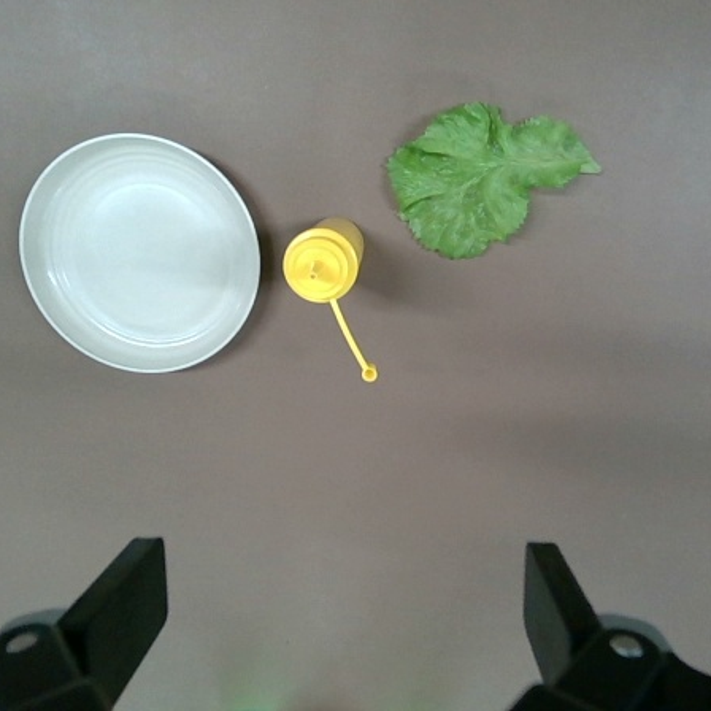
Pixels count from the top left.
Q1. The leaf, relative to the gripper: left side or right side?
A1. Right.

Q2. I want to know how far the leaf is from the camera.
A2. 0.505 m.

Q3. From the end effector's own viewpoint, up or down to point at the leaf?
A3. Up.

